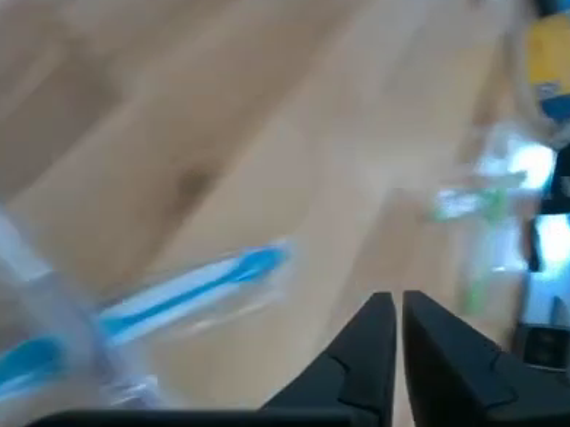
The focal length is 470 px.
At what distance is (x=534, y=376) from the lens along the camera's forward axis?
6.1 cm

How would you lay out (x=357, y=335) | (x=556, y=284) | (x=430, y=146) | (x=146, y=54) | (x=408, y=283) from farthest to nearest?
1. (x=556, y=284)
2. (x=430, y=146)
3. (x=408, y=283)
4. (x=146, y=54)
5. (x=357, y=335)

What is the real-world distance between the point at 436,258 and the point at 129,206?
219 mm

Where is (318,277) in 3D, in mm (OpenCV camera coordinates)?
(17, 31, 226)

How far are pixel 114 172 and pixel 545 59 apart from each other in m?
0.460

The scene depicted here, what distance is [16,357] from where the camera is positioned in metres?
0.137

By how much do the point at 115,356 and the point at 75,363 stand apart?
1.2 cm

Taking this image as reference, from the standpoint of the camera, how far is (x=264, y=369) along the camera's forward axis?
0.197 meters

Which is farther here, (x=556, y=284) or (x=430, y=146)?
(x=556, y=284)

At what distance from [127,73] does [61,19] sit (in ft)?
0.075

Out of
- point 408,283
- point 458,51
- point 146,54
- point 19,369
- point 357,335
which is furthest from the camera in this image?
point 458,51

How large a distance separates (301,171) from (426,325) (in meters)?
0.149

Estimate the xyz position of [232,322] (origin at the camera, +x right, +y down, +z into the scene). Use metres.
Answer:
(-0.019, 0.042, 0.188)

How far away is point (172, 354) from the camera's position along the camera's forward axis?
16.8 centimetres

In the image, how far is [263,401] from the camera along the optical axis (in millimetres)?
195

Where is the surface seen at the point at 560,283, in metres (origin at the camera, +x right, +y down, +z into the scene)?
(0.353, 0.090, 0.558)

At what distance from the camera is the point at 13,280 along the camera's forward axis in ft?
0.452

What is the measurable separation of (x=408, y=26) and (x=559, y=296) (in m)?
0.420

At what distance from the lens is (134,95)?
0.168 metres

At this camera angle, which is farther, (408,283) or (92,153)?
(408,283)

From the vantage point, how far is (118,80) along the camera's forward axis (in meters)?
0.164

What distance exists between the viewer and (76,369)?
0.145m

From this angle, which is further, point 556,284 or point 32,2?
point 556,284
